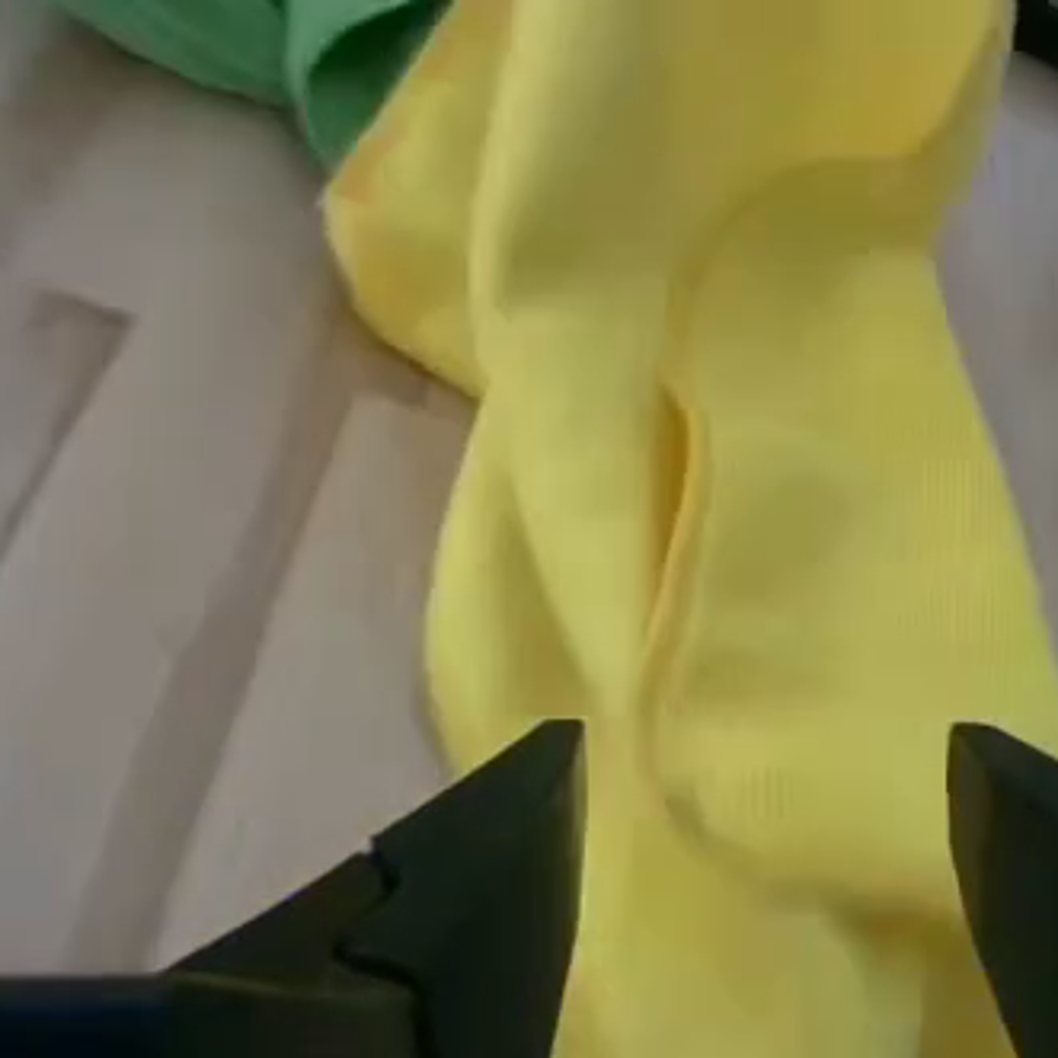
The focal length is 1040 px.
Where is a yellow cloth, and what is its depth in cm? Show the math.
Position in the image: (640, 193)
Opposite edges: (433, 598), (1018, 539)
Apparent span = √((1018 − 433)² + (598 − 539)²) = 588 px
True span ≈ 11.1 cm
Distance from the camera = focal length × true span / apparent span = 1040 × 11.1 / 588 = 19.6 cm
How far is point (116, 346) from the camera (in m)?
0.193
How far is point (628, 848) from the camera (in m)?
0.155
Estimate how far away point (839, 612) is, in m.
0.181
